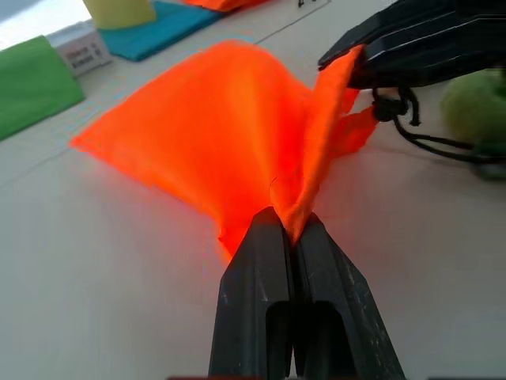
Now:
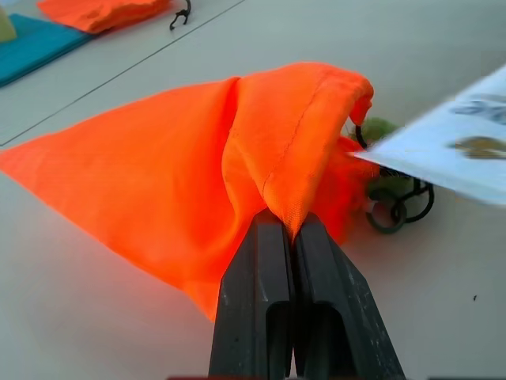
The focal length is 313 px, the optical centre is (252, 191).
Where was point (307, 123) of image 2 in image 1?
moved
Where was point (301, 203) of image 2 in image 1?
moved
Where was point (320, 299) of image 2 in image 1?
on the gripper
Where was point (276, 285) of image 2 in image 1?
on the gripper
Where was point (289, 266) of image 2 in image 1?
on the gripper
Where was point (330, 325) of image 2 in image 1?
on the gripper
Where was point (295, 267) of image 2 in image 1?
on the gripper
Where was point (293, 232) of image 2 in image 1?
on the gripper
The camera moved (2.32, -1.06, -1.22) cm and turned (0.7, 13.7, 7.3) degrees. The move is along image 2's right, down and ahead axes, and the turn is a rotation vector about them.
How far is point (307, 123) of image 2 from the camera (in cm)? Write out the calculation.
Same point in image 1: it moved, so can't triangulate
Depth by eye ≈ 10.3 cm
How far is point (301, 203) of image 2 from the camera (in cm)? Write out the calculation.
Same point in image 1: it moved, so can't triangulate
Depth by eye ≈ 8.5 cm
